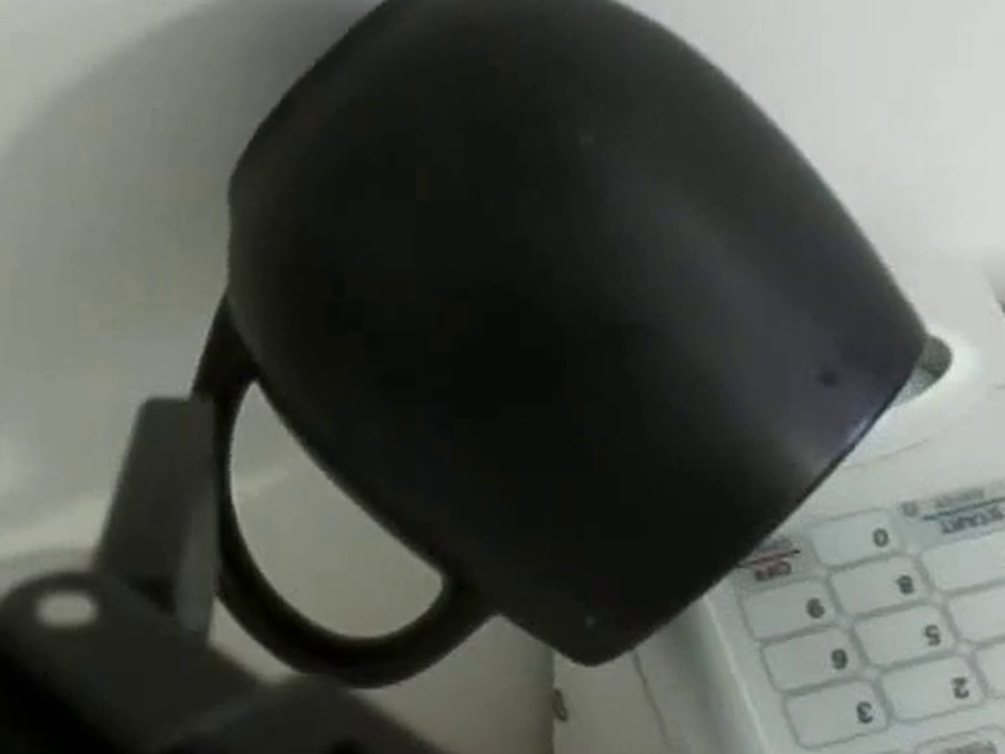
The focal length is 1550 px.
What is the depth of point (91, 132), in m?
0.320
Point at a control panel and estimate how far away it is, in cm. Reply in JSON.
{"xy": [927, 641], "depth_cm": 29.5}
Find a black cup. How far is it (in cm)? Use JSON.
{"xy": [547, 288], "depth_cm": 24.0}
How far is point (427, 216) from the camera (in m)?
0.245
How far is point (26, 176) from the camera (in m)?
0.325
